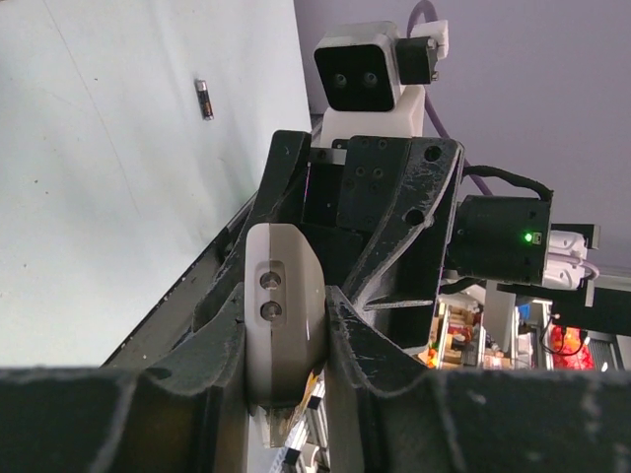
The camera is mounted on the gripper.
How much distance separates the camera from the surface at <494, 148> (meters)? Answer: 0.733 meters
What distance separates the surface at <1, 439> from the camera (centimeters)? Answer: 3.0 centimeters
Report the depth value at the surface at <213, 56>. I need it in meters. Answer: 0.475 meters
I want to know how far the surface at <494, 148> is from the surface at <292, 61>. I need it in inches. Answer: 14.5 inches
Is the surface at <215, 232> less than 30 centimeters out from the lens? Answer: No
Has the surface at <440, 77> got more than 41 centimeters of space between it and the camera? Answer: Yes
